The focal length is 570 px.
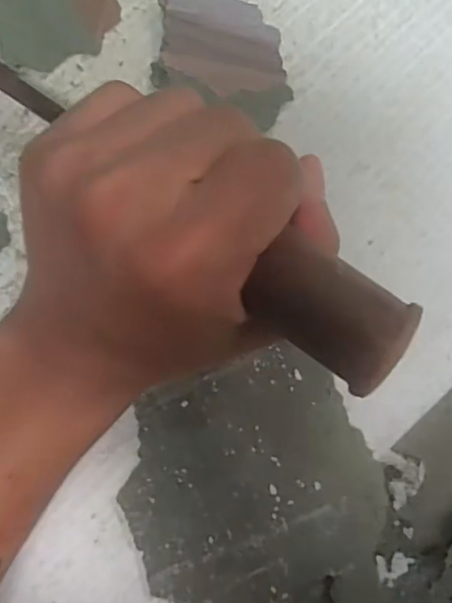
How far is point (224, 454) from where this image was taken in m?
0.268

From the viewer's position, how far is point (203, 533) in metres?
0.271

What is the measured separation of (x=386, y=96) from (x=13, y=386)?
20.6 cm

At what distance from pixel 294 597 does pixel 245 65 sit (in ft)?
0.922

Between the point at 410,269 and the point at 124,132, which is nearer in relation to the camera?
the point at 124,132

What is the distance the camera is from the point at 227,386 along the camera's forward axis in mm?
267

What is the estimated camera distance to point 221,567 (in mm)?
272

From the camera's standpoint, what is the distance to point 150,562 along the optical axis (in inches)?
10.68

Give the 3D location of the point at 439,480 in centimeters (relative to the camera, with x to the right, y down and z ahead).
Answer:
(12.0, 10.0, 32.6)

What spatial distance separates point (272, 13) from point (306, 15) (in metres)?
0.016

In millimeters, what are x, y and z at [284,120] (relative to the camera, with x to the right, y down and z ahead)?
(27, -85, 262)

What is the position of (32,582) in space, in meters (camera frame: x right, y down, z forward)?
(-0.087, 0.127, 0.275)

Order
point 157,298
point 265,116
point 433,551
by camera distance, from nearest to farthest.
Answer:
point 157,298
point 265,116
point 433,551

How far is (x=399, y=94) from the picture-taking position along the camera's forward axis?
263 millimetres

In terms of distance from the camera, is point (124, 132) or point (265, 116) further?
point (265, 116)

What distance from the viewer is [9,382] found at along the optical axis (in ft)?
0.684

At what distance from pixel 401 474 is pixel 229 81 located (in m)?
0.231

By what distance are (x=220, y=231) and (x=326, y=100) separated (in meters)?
0.140

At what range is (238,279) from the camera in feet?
0.541

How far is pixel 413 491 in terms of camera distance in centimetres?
32.7

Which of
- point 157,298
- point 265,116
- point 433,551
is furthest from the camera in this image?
point 433,551

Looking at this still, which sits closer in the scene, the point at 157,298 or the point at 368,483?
the point at 157,298

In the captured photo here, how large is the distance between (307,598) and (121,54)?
0.300 m
